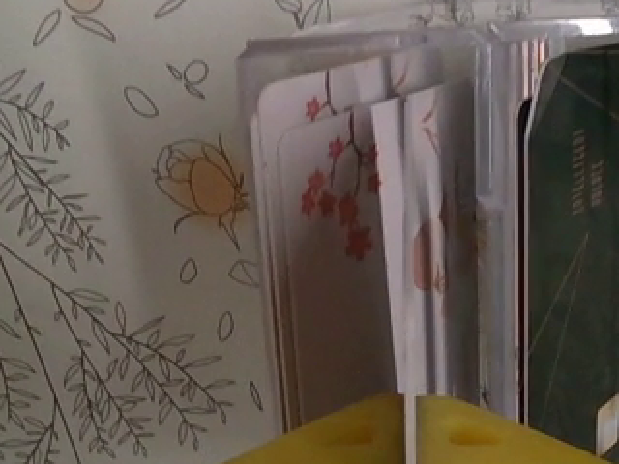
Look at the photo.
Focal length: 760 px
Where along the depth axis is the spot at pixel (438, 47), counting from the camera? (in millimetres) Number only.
99
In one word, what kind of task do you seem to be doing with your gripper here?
Grasping
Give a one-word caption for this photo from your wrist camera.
Cards
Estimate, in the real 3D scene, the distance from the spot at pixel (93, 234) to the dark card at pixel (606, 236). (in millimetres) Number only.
112
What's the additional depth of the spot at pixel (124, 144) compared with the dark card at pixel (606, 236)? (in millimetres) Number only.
38
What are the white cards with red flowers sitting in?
A clear plastic holder
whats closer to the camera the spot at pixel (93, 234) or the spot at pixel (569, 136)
spot at pixel (569, 136)
